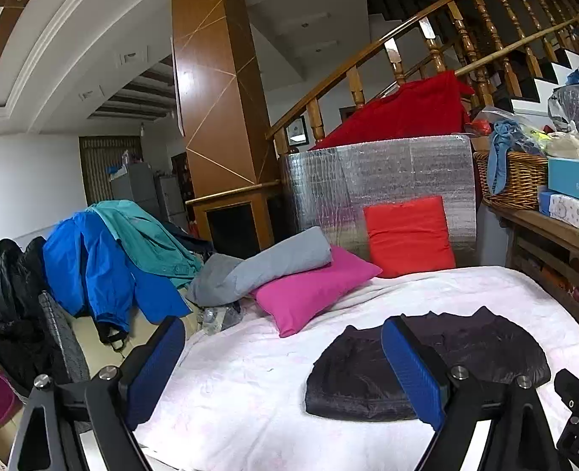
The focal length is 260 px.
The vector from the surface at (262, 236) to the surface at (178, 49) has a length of 1.23 m.
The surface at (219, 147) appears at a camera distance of 1.23 m.
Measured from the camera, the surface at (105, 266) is 0.60 m away.
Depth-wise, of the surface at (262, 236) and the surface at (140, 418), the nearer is the surface at (140, 418).
